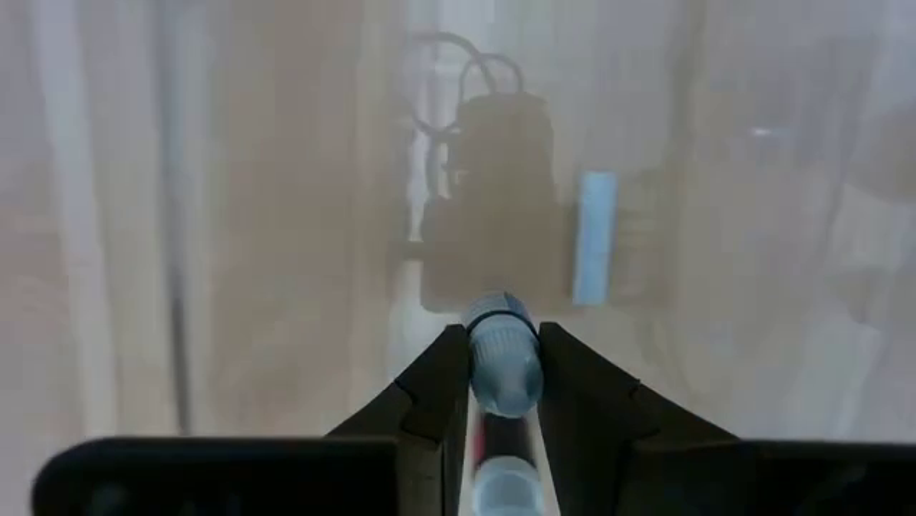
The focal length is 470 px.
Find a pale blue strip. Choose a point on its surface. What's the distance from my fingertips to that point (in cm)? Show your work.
Where the fingertips would meet: pixel (505, 343), depth ≈ 11.0 cm
Pale blue strip: pixel (594, 258), depth ≈ 14.0 cm
Ahead = object depth - fingertip depth = 14.0 - 11.0 = 3.0 cm
Right of the fingertips ≈ 3.0 cm
Down from the fingertips ≈ -2.0 cm
Straight-line distance = √(ahead² + right² + down²) = √(3.0² + 3.0² + (-2.0)²) = 4.7 cm
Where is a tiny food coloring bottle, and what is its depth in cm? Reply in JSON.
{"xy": [504, 356], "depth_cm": 9.3}
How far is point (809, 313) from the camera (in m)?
0.141
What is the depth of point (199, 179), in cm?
14.0
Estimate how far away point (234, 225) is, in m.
0.142
